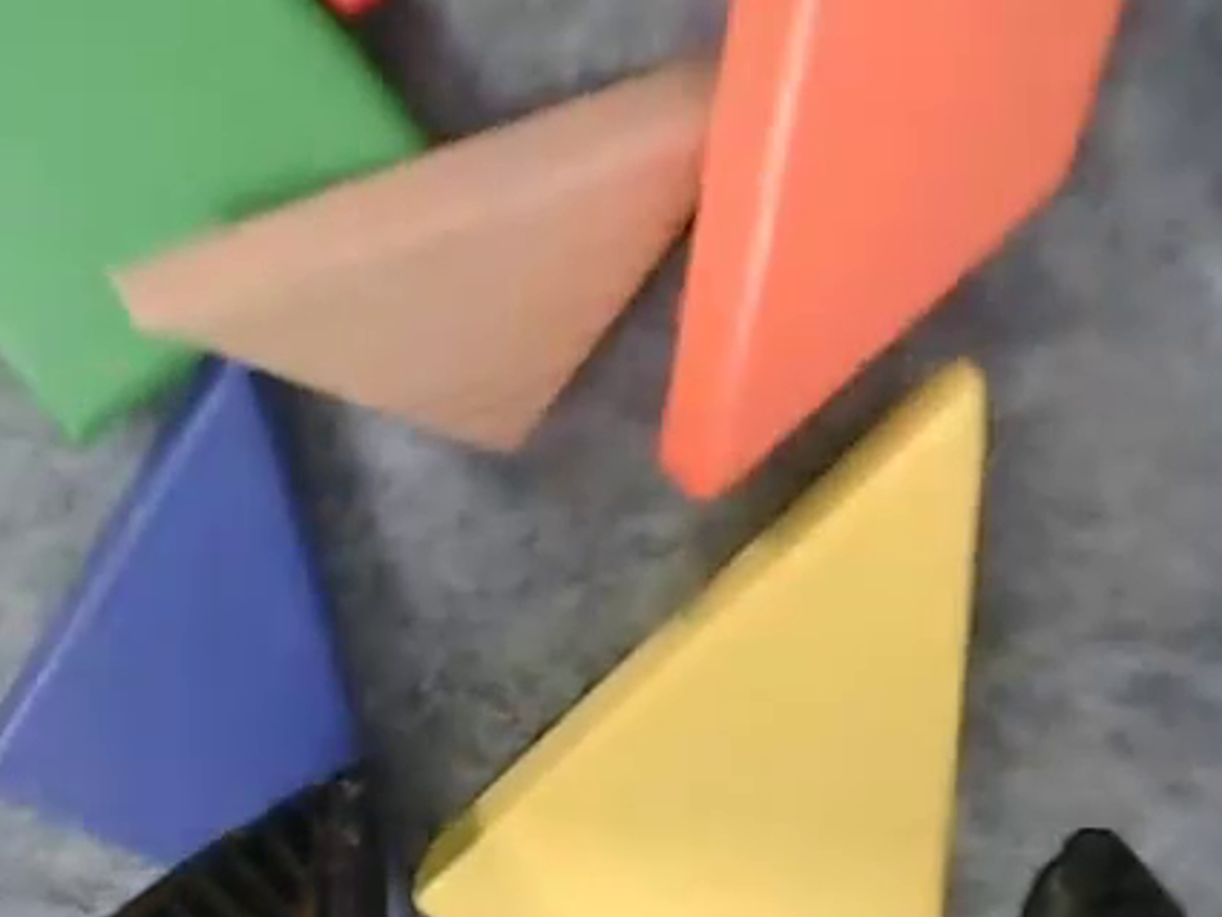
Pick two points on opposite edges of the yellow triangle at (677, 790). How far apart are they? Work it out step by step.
Physical span: about 4.1 cm
Edge pixels: (503, 775), (952, 815)
Span in the image = sqrt((952 - 503)^2 + (815 - 775)^2) = 451 px
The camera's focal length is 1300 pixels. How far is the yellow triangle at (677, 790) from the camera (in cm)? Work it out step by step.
Distance = focal length * physical span / span in the image = 1300 * 4.1 / 451 = 11.8 cm
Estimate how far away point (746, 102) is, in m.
0.086
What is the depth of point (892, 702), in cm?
11.2
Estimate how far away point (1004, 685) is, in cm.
12.1
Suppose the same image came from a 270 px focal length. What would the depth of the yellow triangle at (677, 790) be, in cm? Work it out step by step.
Distance = focal length * physical span / span in the image = 270 * 4.1 / 451 = 2.5 cm
